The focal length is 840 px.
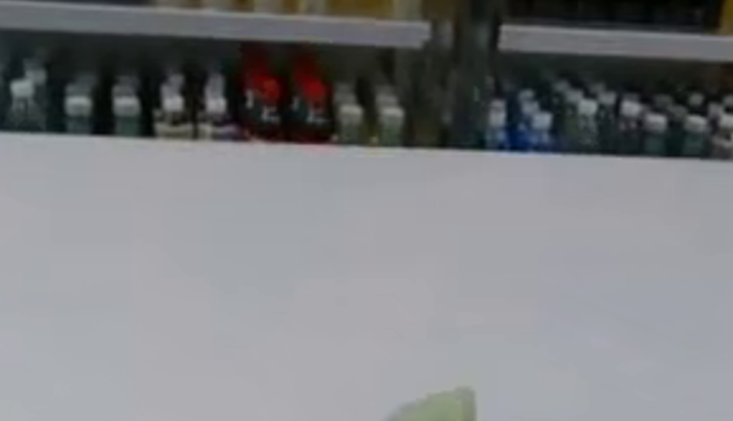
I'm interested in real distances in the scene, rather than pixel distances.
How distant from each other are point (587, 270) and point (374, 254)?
11.0cm

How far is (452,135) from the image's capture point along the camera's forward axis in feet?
4.396

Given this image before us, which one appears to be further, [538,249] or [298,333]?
[538,249]

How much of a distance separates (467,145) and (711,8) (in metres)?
0.519

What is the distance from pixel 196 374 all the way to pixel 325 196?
0.609ft

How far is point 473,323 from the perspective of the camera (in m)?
0.368

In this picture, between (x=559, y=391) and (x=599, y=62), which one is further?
(x=599, y=62)

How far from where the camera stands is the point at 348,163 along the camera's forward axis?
0.537 m

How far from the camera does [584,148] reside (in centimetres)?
147.6

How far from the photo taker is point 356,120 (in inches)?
55.28

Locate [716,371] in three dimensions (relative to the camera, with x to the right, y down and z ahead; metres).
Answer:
(0.149, 0.068, 0.349)

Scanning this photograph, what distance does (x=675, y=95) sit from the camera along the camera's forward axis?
1690 mm

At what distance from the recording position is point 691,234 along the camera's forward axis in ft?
1.578

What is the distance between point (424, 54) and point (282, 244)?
3.328 ft

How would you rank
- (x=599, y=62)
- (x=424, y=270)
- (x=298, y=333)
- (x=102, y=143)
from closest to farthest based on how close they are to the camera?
(x=298, y=333)
(x=424, y=270)
(x=102, y=143)
(x=599, y=62)

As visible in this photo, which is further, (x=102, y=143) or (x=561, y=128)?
(x=561, y=128)

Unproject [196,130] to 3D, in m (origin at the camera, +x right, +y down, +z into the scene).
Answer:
(-0.272, -0.127, 1.361)

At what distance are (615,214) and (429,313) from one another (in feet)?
0.591

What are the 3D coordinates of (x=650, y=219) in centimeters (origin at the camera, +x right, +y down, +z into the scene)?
(17.0, 0.6, 49.9)

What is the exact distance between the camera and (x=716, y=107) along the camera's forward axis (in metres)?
1.579

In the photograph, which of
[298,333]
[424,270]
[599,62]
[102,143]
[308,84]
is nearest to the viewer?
[298,333]

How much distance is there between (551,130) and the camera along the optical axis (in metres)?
1.512

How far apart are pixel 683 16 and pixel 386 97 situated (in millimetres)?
530
